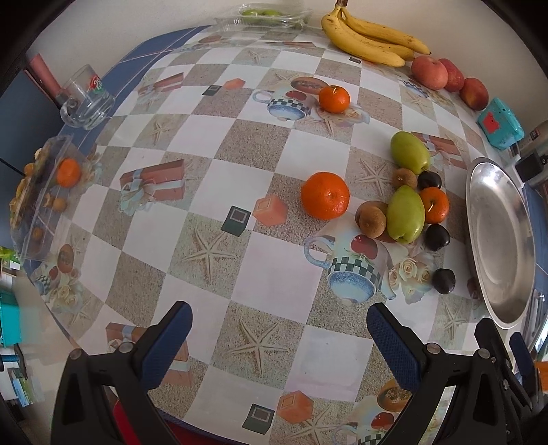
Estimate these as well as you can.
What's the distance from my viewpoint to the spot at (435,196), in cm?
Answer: approx. 15.7 centimetres
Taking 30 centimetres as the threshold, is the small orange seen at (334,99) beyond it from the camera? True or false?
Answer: false
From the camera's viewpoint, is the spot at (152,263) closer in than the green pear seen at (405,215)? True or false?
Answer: false
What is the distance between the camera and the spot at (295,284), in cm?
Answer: approx. 17.1 centimetres
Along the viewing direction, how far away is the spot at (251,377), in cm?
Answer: approx. 15.2 centimetres
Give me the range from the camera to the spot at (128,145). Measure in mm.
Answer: approx. 210 millimetres
